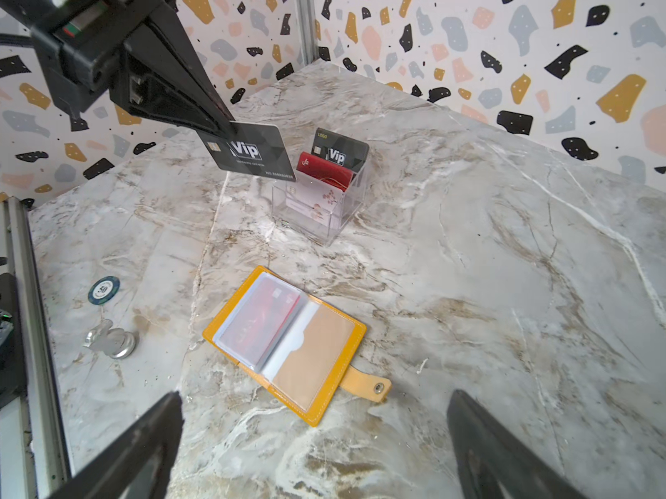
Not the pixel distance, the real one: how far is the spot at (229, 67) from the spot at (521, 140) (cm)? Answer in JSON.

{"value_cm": 62.1}

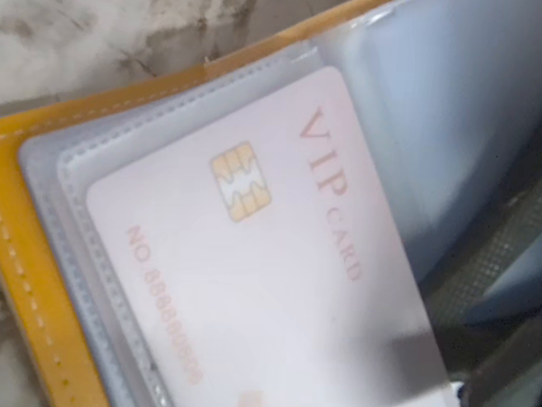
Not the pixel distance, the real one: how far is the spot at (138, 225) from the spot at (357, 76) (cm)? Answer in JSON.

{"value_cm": 5.2}

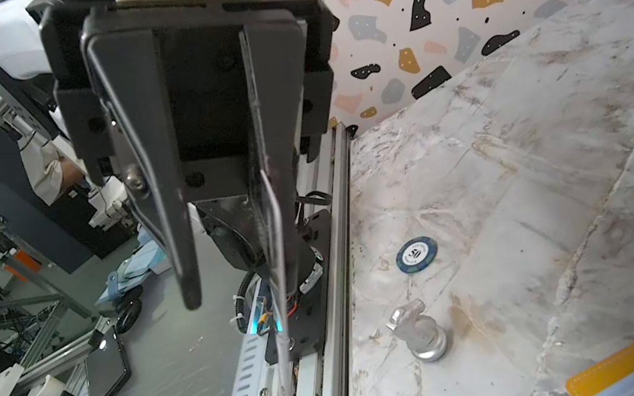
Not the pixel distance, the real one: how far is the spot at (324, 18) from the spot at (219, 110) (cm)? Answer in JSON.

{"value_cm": 5.1}

